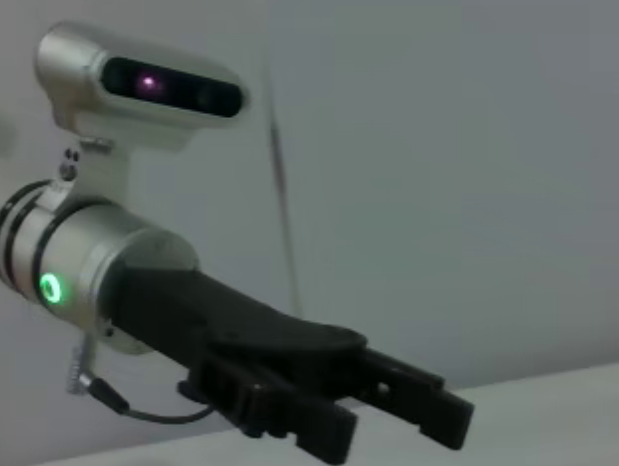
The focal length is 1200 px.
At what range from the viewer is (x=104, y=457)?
0.781 metres

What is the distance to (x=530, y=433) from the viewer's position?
0.744 metres

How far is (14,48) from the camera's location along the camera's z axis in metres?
0.772

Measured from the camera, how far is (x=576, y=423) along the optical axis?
2.467ft

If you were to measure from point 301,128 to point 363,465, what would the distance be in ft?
0.785

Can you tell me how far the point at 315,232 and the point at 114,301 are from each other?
351 mm

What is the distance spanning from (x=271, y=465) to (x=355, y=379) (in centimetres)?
29.1

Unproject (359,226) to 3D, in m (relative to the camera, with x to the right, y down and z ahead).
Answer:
(0.035, -0.005, 0.846)

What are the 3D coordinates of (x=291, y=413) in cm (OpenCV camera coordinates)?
(-0.6, 6.3, 42.0)

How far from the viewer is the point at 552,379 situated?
86.3 cm

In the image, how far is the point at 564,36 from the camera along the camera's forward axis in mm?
855

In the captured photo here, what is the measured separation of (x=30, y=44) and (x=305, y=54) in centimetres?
17.8

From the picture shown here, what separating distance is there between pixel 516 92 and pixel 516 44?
0.110 ft

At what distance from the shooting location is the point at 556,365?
35.45 inches

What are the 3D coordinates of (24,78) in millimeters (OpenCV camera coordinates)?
(-180, -98, 776)

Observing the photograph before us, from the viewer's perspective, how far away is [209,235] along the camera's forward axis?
82.2 centimetres

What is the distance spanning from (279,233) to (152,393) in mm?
141

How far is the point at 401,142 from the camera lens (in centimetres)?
84.3
